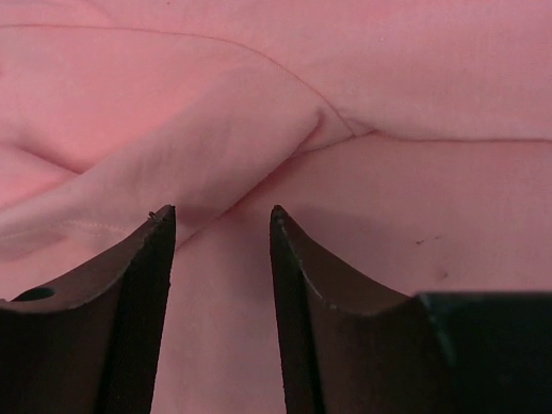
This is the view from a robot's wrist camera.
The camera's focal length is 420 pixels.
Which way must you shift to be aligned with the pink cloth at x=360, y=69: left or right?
Right.
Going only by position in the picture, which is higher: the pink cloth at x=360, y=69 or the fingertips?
The pink cloth at x=360, y=69 is higher in the picture.
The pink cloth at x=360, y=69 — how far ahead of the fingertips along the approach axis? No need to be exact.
About 4 cm along the axis.
